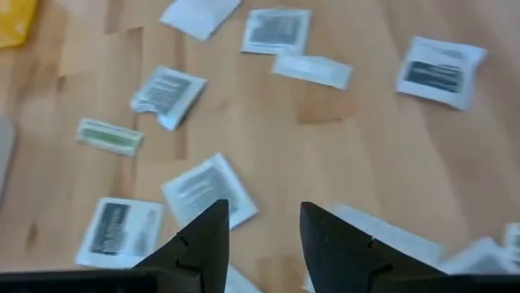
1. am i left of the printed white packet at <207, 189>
No
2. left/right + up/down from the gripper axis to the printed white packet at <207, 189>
Left 3.5 cm and down 3.5 cm.
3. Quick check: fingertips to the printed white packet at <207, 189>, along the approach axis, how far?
About 9.5 cm.
